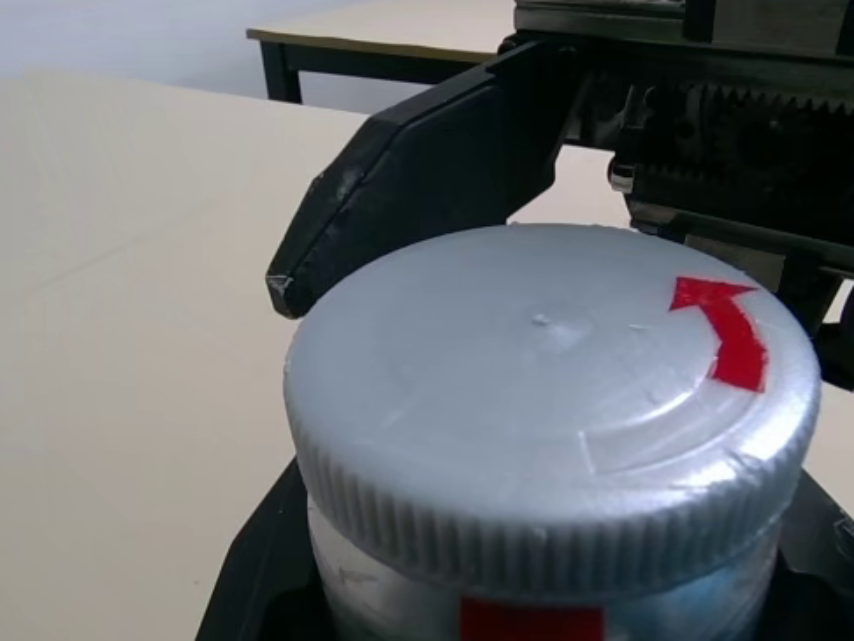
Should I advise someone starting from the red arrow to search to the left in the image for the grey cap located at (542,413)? yes
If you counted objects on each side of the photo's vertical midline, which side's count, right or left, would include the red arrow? right
